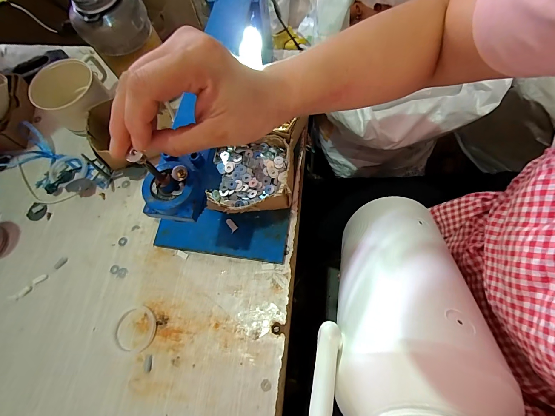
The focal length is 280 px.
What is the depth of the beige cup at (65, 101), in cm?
50.0
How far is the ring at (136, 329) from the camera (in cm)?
38.4
